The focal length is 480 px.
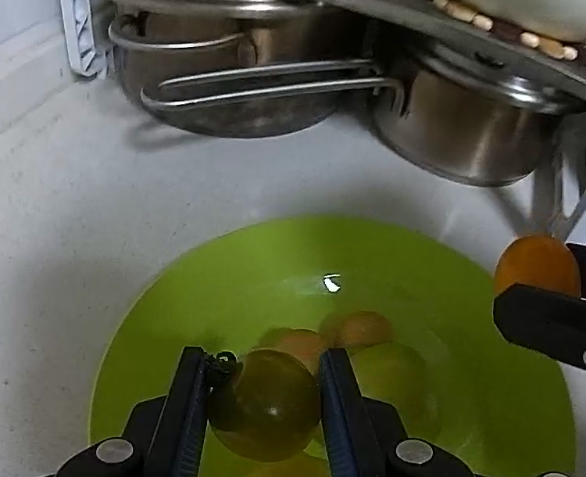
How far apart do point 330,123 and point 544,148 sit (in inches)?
6.55

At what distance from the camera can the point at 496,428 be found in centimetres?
19.9

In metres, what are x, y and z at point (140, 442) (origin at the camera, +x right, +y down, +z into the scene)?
(-0.028, 0.038, 0.080)

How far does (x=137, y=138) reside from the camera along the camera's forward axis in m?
0.325

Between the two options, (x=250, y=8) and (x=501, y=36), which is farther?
(x=250, y=8)

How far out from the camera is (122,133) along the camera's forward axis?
1.074 feet

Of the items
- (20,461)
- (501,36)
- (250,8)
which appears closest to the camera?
(20,461)

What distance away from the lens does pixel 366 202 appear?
1.002ft

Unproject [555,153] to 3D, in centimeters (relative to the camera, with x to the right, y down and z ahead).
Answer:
(21.5, -6.9, 34.7)

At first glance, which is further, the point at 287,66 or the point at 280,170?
the point at 280,170

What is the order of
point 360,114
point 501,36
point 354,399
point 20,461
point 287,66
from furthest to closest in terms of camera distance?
point 360,114 → point 287,66 → point 501,36 → point 20,461 → point 354,399

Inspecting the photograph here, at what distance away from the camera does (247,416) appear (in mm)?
103

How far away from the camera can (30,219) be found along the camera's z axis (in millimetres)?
264

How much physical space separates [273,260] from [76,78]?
0.862 feet

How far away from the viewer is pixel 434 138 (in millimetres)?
310

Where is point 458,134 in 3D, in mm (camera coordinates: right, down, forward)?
(110, -68, 301)

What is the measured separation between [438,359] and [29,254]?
0.756 feet

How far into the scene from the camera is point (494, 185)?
33.1 cm

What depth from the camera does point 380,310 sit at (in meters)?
0.242

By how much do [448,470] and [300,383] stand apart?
46mm

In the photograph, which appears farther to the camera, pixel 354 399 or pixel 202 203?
pixel 202 203

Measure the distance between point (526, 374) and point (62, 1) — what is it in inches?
15.35

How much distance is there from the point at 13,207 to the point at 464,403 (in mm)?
284
